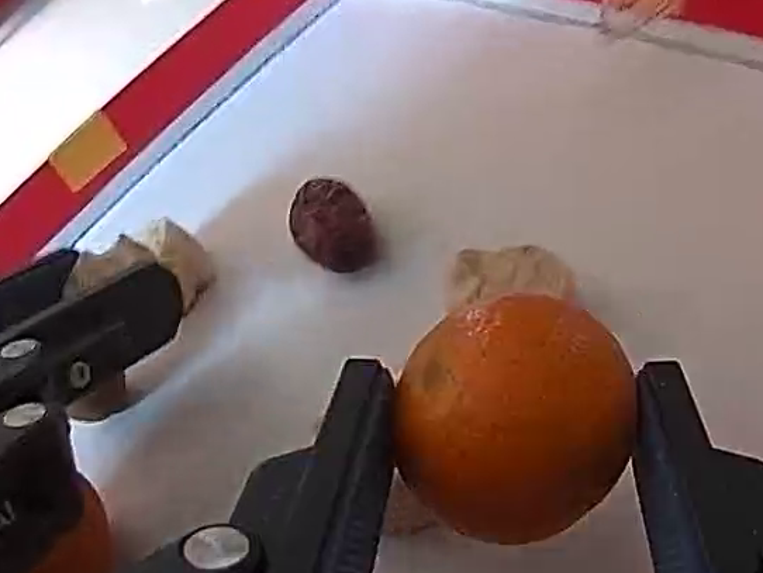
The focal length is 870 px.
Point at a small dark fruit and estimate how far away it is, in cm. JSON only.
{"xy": [328, 218], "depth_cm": 19.3}
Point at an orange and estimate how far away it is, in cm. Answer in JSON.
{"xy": [517, 403], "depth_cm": 10.2}
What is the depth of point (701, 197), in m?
0.181
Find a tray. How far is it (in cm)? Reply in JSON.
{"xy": [743, 175], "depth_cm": 18.1}
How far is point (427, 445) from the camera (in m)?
0.104
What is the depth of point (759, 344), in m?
0.150
